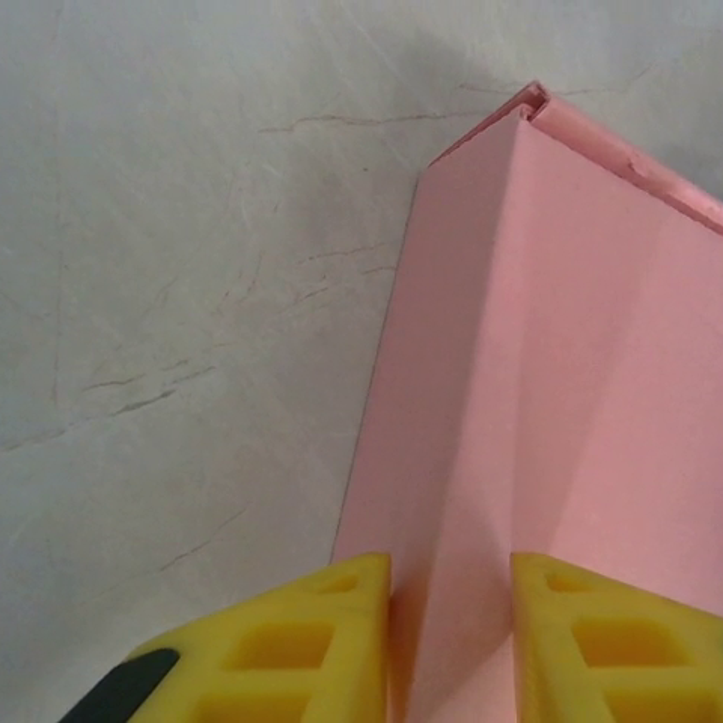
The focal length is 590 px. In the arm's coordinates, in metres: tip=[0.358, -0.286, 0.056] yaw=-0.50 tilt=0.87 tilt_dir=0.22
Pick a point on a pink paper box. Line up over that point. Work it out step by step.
Pink paper box: at (649, 424)
Spot straight below the gripper: (449, 587)
Gap right in the picture ≈ 0.045 m
Gap up in the picture ≈ 0.024 m
Picture right, in the arm's axes = (cos(yaw), sin(yaw)) = (cos(-0.50), sin(-0.50)) = (0.878, -0.479)
Picture up, in the arm's axes = (-sin(yaw), cos(yaw)) = (0.479, 0.878)
Move = gap right * picture right + gap up * picture up = 0.045 * (0.878, -0.479) + 0.024 * (0.479, 0.878) = (0.051, 0.000) m
Goal = tip + move = (0.358, -0.286) + (0.051, 0.000) = (0.409, -0.286) m
Length of the move = sqrt(0.051^2 + 0.000^2) = 0.051 m
Already lined up (within 0.02 m)? 0.051 >= 0.02, so no
